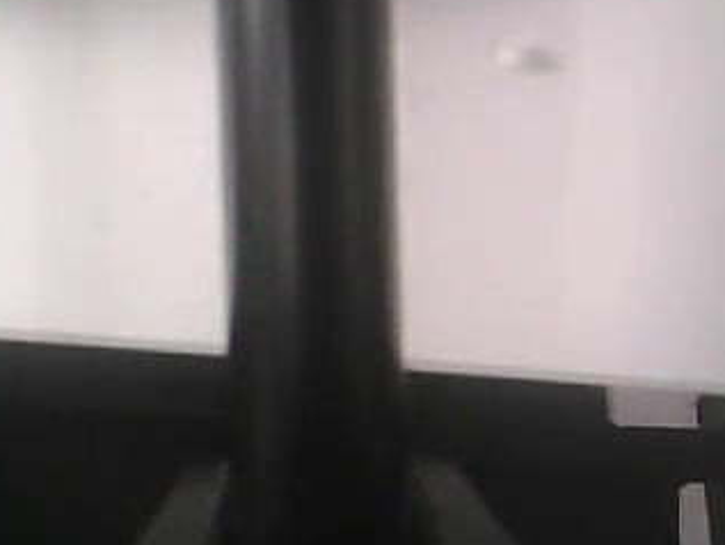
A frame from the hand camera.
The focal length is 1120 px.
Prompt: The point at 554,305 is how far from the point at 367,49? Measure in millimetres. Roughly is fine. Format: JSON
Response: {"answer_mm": 43}

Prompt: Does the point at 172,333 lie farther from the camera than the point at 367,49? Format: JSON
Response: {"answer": true}

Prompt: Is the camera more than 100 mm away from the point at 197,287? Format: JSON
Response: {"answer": true}

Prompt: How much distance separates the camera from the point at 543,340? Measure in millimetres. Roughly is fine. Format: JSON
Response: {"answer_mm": 129}

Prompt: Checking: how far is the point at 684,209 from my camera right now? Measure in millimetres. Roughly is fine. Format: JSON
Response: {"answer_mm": 123}

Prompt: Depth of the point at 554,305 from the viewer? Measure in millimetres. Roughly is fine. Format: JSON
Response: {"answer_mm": 127}

